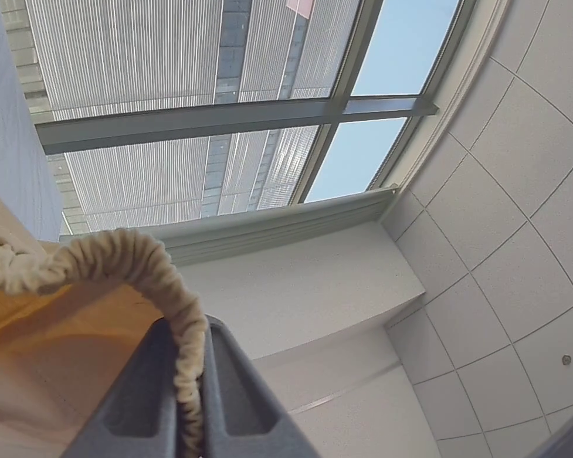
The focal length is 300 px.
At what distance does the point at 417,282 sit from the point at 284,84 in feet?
7.057

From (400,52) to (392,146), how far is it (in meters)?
0.881

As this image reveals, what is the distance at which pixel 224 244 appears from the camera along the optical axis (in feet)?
7.074

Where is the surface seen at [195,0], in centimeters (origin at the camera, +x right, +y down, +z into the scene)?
(-31.2, -90.6, 95.9)

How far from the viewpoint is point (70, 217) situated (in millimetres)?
1447

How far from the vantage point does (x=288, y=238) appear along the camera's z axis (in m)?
2.530

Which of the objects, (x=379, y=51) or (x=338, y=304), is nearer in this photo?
(x=379, y=51)

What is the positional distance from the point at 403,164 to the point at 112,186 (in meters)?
2.345

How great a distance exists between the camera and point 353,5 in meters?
1.344

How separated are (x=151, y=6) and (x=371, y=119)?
1.498 metres

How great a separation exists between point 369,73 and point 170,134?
1307mm

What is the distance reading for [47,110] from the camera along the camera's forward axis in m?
1.005

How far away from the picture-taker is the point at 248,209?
2.187 m

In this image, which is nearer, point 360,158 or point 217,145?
point 217,145

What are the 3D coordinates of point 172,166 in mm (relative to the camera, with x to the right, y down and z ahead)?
(-595, -326, 1515)

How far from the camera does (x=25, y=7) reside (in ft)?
2.029

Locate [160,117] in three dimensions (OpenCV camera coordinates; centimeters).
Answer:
(-59.0, -53.4, 131.2)

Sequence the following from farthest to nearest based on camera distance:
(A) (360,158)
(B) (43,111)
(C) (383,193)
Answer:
(C) (383,193), (A) (360,158), (B) (43,111)

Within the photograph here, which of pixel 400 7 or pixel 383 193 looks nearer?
pixel 400 7

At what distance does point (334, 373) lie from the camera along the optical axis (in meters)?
2.770

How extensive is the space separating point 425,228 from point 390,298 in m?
0.637

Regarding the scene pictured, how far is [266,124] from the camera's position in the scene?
5.082 feet

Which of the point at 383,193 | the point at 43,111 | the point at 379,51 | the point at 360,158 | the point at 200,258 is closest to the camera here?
the point at 43,111
